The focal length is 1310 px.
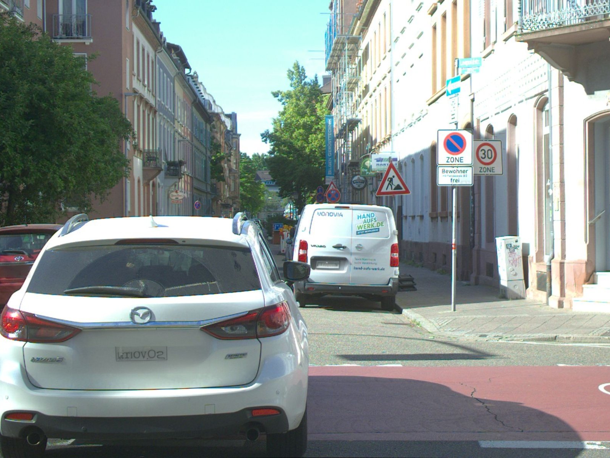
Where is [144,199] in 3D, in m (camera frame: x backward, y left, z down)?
(-62.11, 7.61, -1.41)

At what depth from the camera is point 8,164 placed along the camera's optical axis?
1253 inches

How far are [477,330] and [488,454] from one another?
1077cm

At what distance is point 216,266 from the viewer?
6.95 meters

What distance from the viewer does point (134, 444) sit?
21.7ft

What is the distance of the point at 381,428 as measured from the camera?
9173 mm

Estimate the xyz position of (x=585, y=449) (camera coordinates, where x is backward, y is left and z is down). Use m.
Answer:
(-8.24, -1.78, 1.38)

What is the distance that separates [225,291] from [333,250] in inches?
629

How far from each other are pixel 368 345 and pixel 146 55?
51.2 metres

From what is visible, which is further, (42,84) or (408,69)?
(408,69)

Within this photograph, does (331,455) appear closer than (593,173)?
Yes

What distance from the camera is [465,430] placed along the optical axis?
9001 millimetres

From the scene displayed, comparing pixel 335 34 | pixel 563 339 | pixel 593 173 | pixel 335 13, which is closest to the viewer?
pixel 563 339

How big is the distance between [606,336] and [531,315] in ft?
10.9

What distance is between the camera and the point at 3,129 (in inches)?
1248

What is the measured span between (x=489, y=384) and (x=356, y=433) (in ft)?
8.59

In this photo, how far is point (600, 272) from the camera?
20303mm

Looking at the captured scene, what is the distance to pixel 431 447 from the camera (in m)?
8.36

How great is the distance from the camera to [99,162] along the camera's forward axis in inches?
1377

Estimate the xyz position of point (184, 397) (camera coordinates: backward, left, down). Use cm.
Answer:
(-670, 62, 86)

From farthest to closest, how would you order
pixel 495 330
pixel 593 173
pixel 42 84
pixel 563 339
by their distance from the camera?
1. pixel 42 84
2. pixel 593 173
3. pixel 495 330
4. pixel 563 339

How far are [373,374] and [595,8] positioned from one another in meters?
10.0

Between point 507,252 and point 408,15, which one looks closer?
point 507,252
